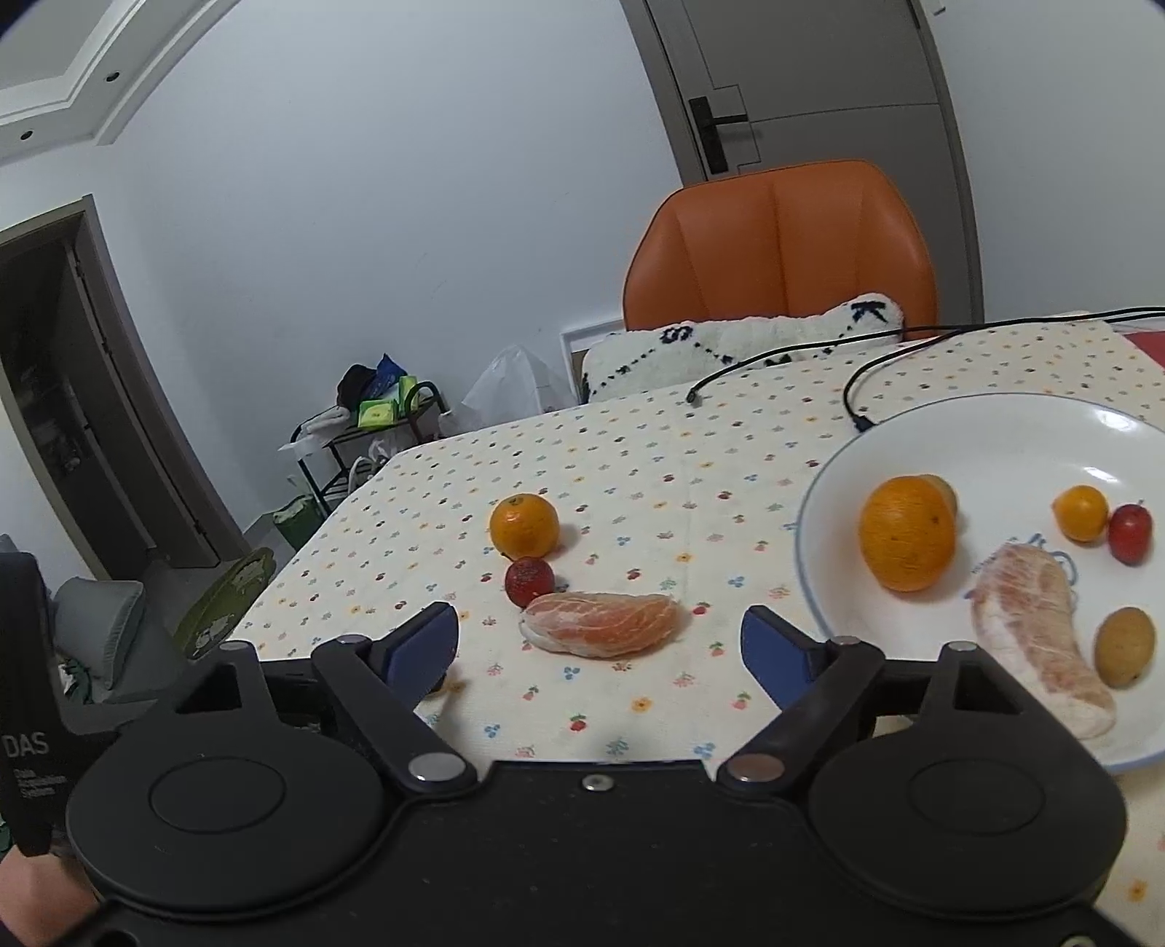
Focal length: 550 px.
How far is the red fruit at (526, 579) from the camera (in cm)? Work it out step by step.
True size: about 2.5 cm
Edges: (506, 592), (549, 566)
Size in the image = sqrt((549 - 506)^2 + (592 - 566)^2) = 50 px
Distance = focal length * true size / size in the image = 550 * 2.5 / 50 = 27.5 cm
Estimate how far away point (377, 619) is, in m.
0.292
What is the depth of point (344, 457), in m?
2.044
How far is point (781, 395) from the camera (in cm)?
37.9
